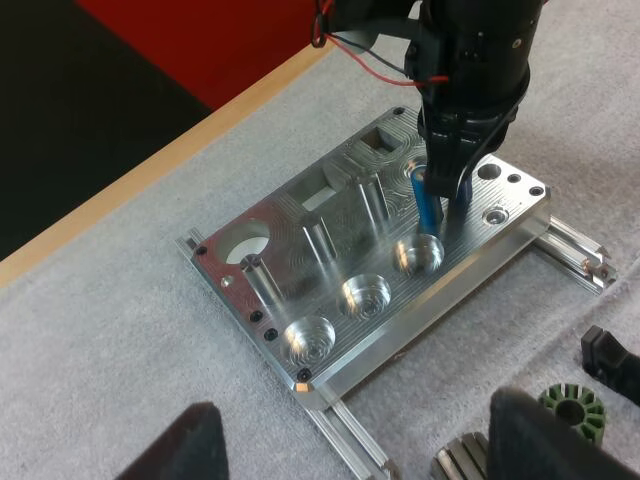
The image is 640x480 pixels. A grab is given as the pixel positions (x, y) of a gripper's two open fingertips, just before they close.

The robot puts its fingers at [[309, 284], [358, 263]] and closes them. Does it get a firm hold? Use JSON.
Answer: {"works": false, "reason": "misses"}

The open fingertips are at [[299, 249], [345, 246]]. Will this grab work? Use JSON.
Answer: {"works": true}

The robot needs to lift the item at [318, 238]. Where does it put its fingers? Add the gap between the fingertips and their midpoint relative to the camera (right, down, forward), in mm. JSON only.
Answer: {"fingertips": [[298, 256], [345, 236]], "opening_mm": 38, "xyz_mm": [-8, -3, 456]}

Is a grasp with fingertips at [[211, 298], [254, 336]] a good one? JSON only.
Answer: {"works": false, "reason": "misses"}

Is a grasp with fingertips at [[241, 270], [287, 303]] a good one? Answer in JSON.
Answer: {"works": true}

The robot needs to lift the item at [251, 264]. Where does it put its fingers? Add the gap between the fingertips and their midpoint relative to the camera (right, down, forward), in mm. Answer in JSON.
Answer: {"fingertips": [[242, 300], [287, 274]], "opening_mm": 38, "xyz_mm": [-49, 27, 443]}

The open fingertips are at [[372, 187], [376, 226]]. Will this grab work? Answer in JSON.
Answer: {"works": true}

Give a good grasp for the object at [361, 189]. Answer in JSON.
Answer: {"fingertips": [[357, 219], [392, 195]]}

